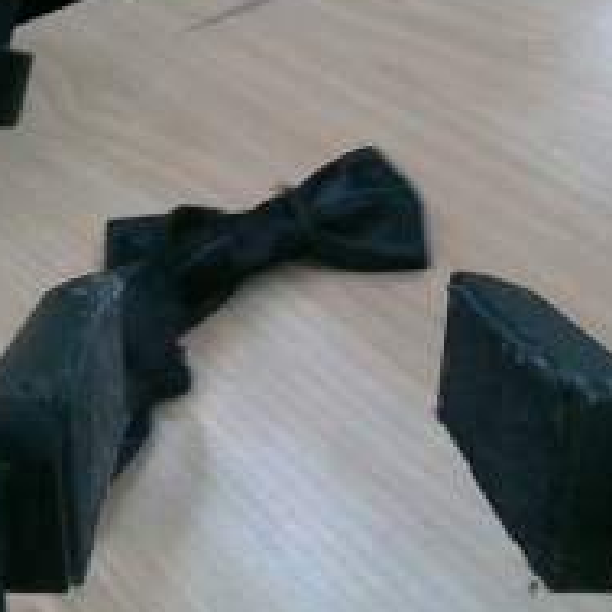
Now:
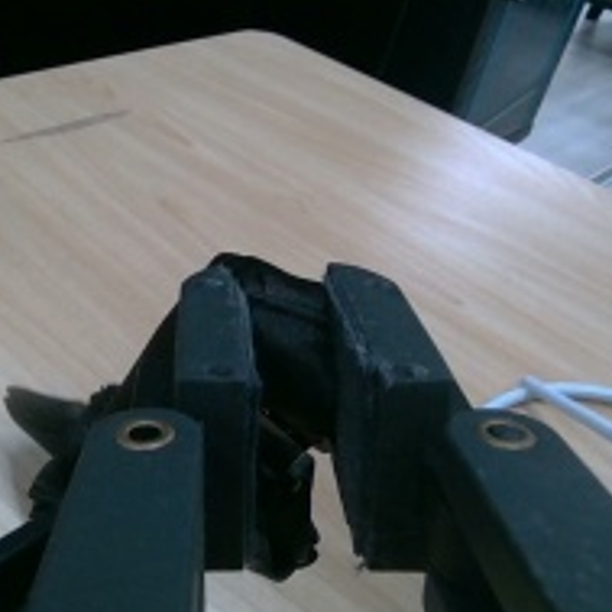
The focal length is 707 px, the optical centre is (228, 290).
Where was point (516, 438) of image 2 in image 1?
on the gripper
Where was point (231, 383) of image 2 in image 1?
on the gripper
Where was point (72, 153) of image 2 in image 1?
[268, 30]
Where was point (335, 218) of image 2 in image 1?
[605, 57]
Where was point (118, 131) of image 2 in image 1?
out of view
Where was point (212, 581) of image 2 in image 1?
hidden
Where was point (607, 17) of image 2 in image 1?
out of view
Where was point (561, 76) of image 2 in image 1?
out of view
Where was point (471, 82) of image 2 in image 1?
out of view
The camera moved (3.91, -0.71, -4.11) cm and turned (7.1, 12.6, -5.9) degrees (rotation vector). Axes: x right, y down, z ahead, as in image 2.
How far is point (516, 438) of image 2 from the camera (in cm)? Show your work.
In image 1: it moves with the camera, so can't triangulate
Estimated depth ≈ 7.1 cm
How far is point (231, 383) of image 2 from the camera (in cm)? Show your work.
In image 1: it moves with the camera, so can't triangulate
Estimated depth ≈ 7.6 cm
